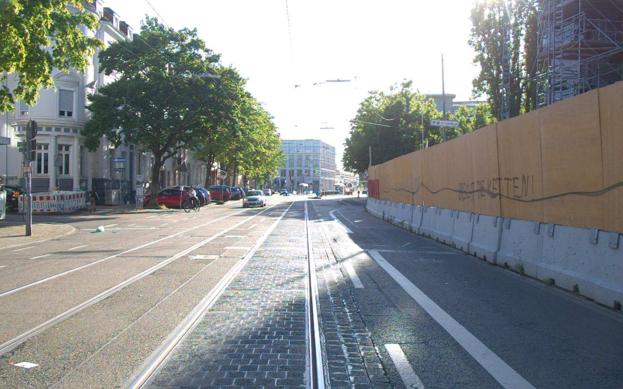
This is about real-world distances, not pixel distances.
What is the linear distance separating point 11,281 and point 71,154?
30.5 m

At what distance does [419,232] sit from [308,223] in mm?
5633

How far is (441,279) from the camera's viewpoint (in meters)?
9.32

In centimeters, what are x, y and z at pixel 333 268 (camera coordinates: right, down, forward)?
(42, 136, 1045)

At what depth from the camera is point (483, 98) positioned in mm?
51182

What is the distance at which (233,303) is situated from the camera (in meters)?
7.11

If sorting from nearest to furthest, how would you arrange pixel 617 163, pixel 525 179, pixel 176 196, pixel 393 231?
1. pixel 617 163
2. pixel 525 179
3. pixel 393 231
4. pixel 176 196

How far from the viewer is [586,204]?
854 cm

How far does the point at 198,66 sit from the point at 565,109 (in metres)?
28.4

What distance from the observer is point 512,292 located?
8.29 m

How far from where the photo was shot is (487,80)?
50429 millimetres

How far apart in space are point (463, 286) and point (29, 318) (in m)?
6.19

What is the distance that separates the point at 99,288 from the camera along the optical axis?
319 inches

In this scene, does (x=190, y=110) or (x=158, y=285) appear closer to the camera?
(x=158, y=285)

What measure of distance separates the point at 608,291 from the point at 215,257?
756cm

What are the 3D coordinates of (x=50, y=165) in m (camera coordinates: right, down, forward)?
(-16.91, -1.78, 35.35)

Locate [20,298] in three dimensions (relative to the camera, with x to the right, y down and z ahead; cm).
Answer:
(-393, 135, 739)

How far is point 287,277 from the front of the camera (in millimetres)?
9236

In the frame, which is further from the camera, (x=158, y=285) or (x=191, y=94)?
(x=191, y=94)

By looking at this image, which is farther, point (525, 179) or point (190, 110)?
point (190, 110)

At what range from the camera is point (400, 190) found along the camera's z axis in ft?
81.8

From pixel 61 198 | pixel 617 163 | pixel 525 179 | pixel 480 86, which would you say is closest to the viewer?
pixel 617 163

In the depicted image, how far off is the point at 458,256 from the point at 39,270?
29.4ft
